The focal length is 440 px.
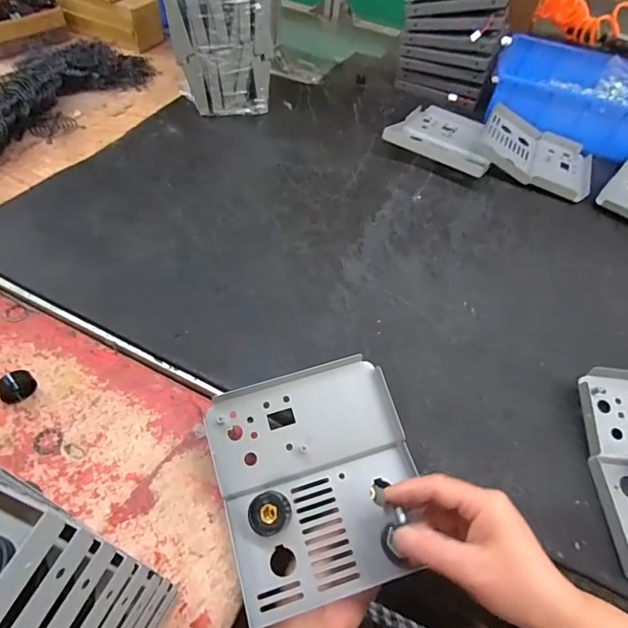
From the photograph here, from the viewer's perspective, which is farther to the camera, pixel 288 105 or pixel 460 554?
pixel 288 105

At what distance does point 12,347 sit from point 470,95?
80.7cm

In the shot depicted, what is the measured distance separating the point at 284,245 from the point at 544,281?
31.8 cm

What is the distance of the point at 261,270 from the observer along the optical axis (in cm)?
50.8

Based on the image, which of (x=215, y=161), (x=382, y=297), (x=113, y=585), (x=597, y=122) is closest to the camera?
(x=113, y=585)

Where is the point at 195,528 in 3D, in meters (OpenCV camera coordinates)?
(-0.096, 0.173, 0.347)

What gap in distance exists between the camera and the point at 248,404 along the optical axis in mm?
375

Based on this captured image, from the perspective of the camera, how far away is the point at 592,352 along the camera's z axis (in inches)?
19.31

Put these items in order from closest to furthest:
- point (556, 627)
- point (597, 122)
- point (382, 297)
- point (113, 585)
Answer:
point (113, 585) < point (556, 627) < point (382, 297) < point (597, 122)

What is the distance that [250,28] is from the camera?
64.8 cm

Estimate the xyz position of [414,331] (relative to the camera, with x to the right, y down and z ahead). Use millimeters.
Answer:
(104, 19, 465)

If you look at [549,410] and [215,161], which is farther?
[215,161]

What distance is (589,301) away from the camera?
533mm

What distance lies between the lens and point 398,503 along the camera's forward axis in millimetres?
312

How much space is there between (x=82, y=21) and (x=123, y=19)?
12.8cm

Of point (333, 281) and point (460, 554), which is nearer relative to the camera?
point (460, 554)

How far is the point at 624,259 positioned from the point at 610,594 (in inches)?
16.27

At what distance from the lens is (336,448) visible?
372 mm

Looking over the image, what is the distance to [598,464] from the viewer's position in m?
0.38

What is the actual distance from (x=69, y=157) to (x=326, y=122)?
1.342 feet

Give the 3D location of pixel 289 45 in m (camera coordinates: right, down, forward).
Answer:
(-0.054, -0.570, 0.940)

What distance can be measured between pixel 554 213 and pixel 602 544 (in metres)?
0.43

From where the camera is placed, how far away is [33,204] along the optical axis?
0.54m
